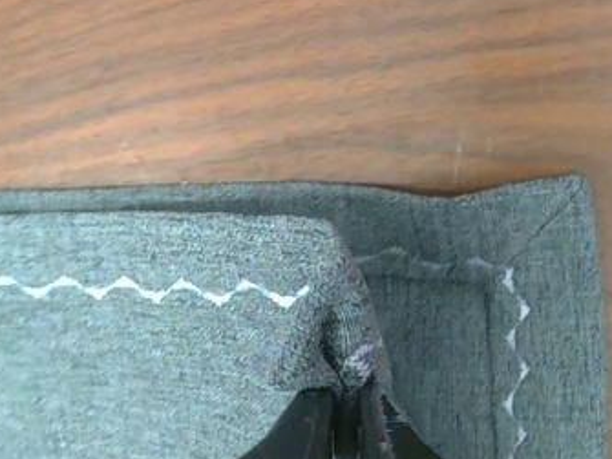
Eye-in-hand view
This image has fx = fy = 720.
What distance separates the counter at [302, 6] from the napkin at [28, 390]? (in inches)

As the crow flies, the counter at [302, 6] to the napkin at [28, 390] is 5.6in.

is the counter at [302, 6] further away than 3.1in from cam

Yes

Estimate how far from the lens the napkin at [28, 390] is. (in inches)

The napkin at [28, 390] has a depth from the camera of 8.9in.

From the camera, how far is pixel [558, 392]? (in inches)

Pixel [558, 392] is at a depth of 7.1in.

